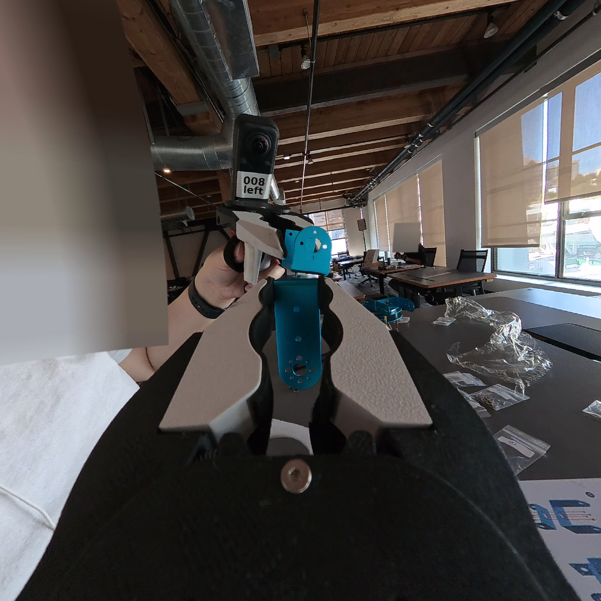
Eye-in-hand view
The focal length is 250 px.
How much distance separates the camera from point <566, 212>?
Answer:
3.33 m
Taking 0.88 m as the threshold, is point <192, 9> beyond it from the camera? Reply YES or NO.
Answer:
YES
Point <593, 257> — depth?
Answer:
3.15 m
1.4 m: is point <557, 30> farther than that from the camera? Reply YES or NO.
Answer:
YES
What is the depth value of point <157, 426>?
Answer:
0.06 m
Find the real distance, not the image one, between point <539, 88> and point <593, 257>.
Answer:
2.22 m
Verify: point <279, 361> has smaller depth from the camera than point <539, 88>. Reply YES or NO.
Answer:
YES
